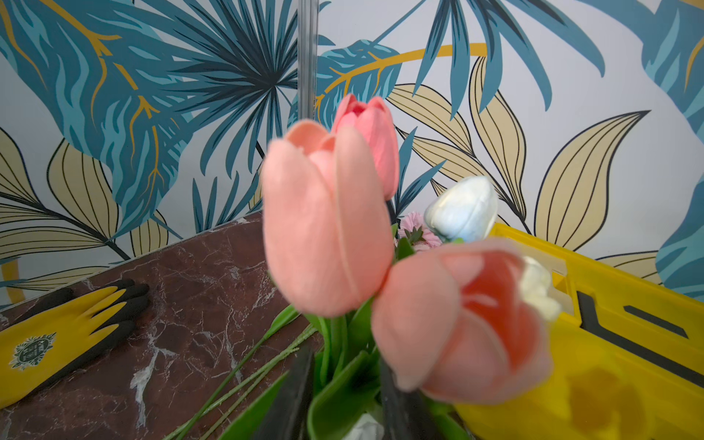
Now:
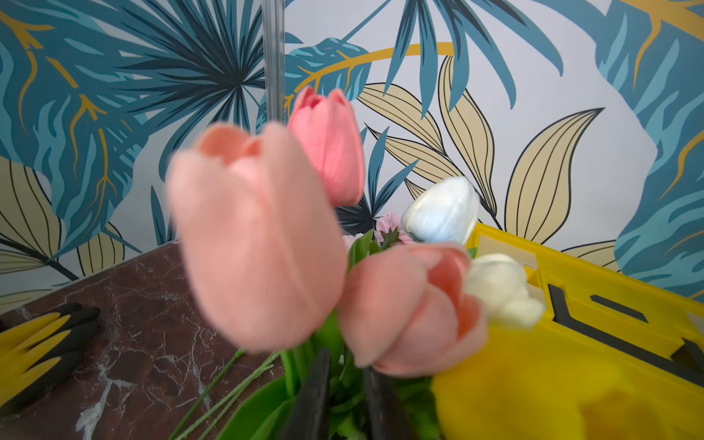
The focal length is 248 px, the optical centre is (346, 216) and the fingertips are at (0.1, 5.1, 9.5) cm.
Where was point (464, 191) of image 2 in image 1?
[486, 190]
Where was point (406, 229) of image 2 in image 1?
[430, 225]
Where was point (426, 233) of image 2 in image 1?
[451, 229]
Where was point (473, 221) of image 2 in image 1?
[493, 217]
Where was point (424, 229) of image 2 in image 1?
[448, 226]
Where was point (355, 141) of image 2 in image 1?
[393, 144]
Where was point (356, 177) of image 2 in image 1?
[392, 177]
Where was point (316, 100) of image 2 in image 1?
[360, 107]
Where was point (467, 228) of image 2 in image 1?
[488, 224]
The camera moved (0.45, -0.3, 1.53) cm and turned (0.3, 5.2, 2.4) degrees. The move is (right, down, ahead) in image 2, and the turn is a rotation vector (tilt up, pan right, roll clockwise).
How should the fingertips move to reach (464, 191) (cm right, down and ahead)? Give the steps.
In image 1: (486, 190)
Lens distortion: small
Without the rotation = (486, 190) rotated by (-0.3, -5.2, -2.4) degrees = (457, 187)
Parallax in x = 457 - 464 = -7 px, too small to triangulate
Estimated depth ≈ 12.7 cm
Right of the camera = (x - centre x) * depth / focal length = (464 - 346) * 12.7 / 248 = 6.0 cm
Down from the camera = (y - centre y) * depth / focal length = (191 - 216) * 12.7 / 248 = -1.3 cm
From the fingertips = (right, down, depth) - fingertips = (6.0, -1.3, 12.7) - (0.1, 5.1, 9.5) = (5.9, -6.4, 3.2) cm
Between the fingers? no
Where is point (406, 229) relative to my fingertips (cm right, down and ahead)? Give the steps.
In image 1: (430, 225)
Lens distortion: small
Without the rotation = (430, 225) rotated by (-0.3, -5.2, -2.4) degrees = (406, 223)
Parallax in y = 223 - 229 = -6 px, too small to triangulate
Estimated depth ≈ 13.3 cm
Right of the camera = (x - centre x) * depth / focal length = (406 - 346) * 13.3 / 248 = 3.2 cm
Down from the camera = (y - centre y) * depth / focal length = (229 - 216) * 13.3 / 248 = 0.7 cm
From the fingertips = (right, down, depth) - fingertips = (3.2, 0.7, 13.3) - (0.1, 5.1, 9.5) = (3.1, -4.4, 3.8) cm
Between the fingers? no
